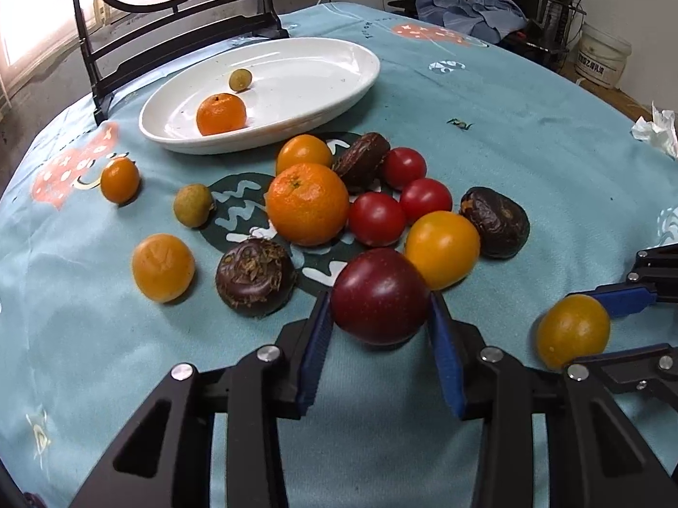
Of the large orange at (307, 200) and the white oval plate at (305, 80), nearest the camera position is the large orange.
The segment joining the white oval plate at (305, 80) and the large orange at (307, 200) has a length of 22 cm.
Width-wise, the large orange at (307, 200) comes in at 4 cm.
